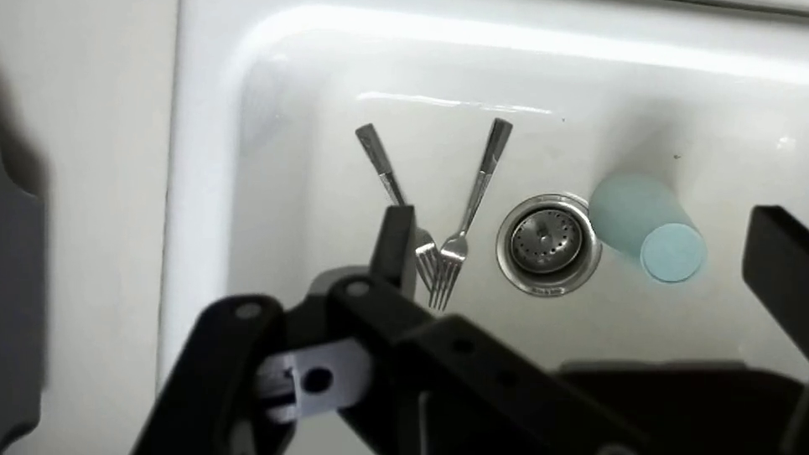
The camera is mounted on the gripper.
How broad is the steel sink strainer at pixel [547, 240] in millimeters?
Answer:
110
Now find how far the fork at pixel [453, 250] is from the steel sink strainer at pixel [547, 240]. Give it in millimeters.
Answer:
107
